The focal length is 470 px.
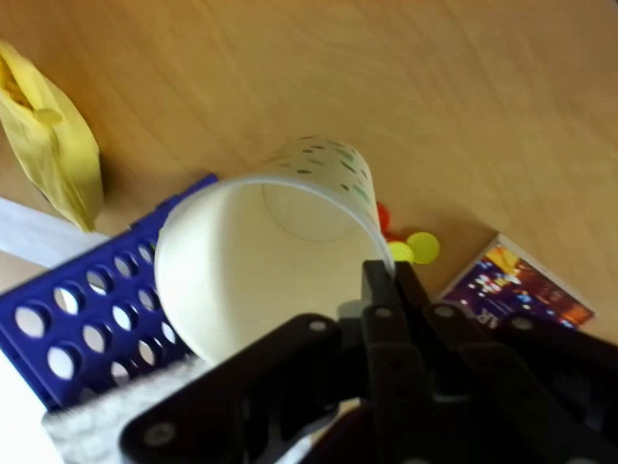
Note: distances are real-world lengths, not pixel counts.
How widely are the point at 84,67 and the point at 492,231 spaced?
1.448ft

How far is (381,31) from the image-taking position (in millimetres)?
400

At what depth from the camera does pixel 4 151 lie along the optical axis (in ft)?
1.859

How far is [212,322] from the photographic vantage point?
19.5 cm

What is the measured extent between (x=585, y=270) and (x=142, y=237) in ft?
1.293

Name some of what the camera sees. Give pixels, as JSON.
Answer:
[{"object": "cup", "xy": [322, 162]}]

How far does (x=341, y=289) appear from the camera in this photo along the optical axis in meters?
0.225

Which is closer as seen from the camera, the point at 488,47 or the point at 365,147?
the point at 488,47

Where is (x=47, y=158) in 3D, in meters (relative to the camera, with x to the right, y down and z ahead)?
(-0.262, -0.074, 0.472)

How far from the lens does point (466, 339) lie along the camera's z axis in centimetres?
11.4

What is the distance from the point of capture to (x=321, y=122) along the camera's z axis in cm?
44.0

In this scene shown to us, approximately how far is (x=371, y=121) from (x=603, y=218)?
0.212 meters

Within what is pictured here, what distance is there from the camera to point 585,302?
0.416 metres

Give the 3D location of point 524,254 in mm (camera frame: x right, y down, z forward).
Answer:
(191, 20, 420)

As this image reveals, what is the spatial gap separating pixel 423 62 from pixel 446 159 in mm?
85

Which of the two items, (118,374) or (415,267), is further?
(415,267)

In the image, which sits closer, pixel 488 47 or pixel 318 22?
pixel 488 47

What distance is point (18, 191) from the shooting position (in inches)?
22.90
